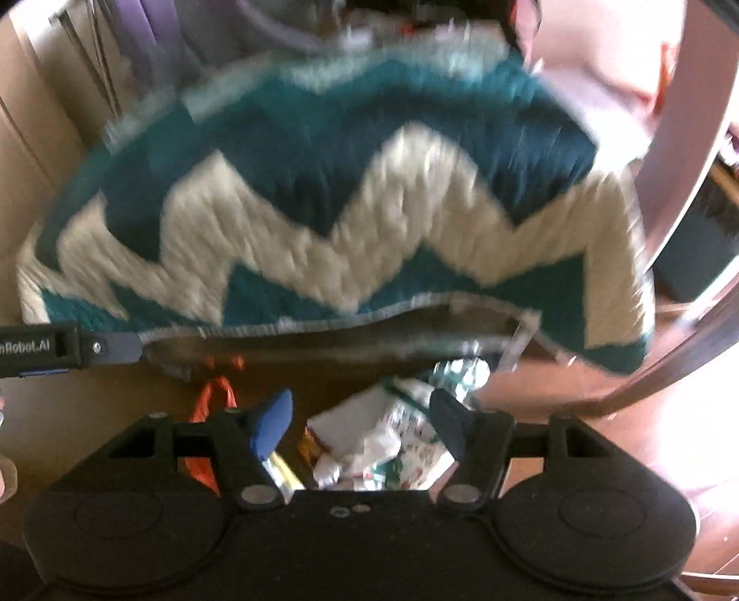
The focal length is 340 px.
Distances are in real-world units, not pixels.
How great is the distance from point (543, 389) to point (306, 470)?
38.3cm

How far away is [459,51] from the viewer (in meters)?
0.323

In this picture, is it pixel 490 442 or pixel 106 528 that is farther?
pixel 490 442

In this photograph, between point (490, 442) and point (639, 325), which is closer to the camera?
point (490, 442)

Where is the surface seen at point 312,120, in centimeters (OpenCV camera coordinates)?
(-4.0, -15.6, 24.2)

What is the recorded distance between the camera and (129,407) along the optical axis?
0.568 meters

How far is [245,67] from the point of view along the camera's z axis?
377mm

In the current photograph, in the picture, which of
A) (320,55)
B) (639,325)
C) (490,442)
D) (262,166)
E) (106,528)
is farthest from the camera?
(320,55)

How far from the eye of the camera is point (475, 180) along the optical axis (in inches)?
8.07

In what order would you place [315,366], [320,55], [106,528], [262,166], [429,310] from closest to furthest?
[106,528] → [262,166] → [320,55] → [429,310] → [315,366]

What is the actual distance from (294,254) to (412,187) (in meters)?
0.102

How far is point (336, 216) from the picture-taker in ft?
0.748

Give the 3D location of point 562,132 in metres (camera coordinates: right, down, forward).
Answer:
(0.153, -0.139, 0.202)

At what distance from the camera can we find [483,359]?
1.545 ft

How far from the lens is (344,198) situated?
21.8 cm

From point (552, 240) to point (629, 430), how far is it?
42.2 cm

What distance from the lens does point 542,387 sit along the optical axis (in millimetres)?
485

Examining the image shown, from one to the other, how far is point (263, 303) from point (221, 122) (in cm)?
18.5

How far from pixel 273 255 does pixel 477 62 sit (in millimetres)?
315

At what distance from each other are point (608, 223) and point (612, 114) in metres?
0.400

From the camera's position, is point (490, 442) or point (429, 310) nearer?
point (490, 442)

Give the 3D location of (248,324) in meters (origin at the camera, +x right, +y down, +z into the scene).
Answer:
(-0.116, 0.010, 0.336)

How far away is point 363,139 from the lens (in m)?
0.214
